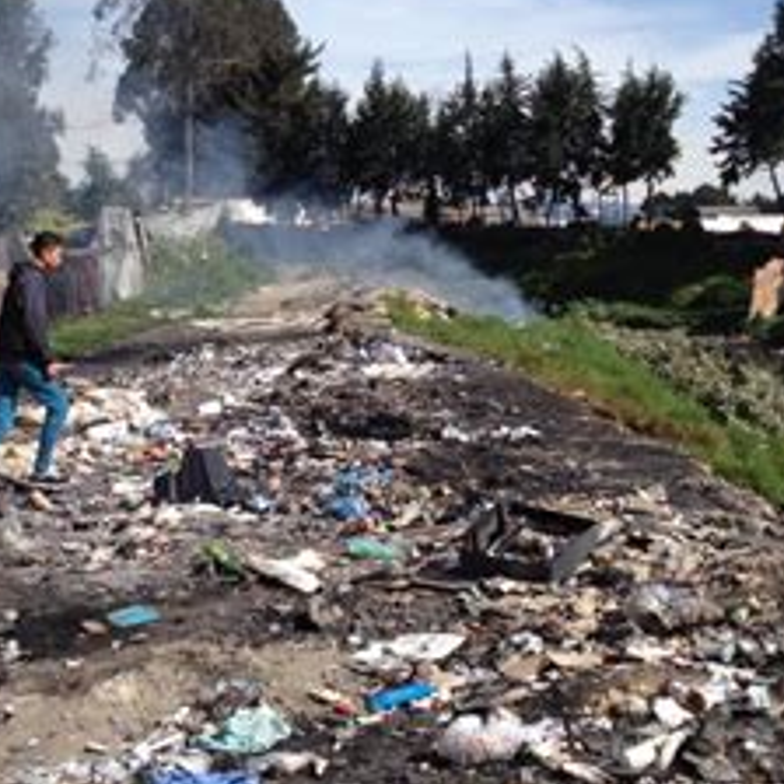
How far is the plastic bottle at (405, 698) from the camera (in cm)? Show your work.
Edges: (366, 706), (436, 687)
Actual size ≈ 25.2 cm
Size in pixels = √((436 − 366)² + (706 − 687)²) = 73 px
Focal length ≈ 1360 px
Depth = focal length × actual size ÷ size in pixels = 1360 × 25.2 ÷ 73 = 469.5 cm
